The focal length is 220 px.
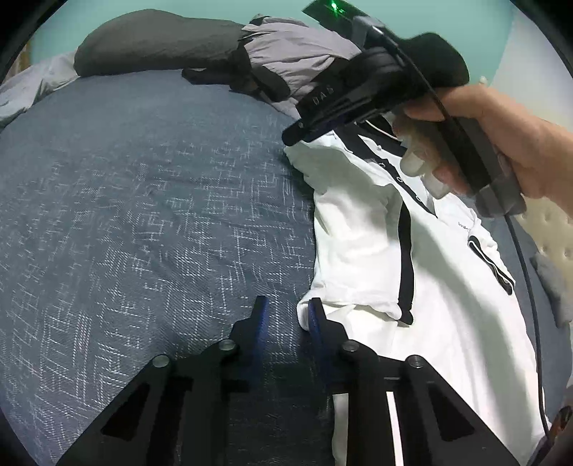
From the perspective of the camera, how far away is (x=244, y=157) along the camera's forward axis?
0.727ft

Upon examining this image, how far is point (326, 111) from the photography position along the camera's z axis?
0.484 ft

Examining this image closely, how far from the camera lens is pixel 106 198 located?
137 mm

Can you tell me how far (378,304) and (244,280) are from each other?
0.306ft

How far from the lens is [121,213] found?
134mm

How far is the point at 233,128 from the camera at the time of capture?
26.2 cm

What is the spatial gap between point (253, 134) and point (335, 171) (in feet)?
0.411

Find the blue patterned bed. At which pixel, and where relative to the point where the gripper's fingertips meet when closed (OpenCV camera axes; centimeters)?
[143, 200], offset (-11.5, -6.9, 1.8)

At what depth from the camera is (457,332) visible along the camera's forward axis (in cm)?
15.4

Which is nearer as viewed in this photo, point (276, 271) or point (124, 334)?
point (124, 334)

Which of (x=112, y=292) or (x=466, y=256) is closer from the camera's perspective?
(x=112, y=292)

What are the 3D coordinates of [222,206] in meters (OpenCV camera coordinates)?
(-0.051, -0.029, 0.169)

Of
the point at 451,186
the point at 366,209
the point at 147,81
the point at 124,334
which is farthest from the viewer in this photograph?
the point at 147,81

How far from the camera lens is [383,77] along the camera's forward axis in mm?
97

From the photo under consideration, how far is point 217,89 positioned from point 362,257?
462mm

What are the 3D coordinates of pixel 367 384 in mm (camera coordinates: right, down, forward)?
(24, 43, 54)

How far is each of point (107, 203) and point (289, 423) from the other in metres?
0.202

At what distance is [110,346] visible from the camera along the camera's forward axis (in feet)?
0.266
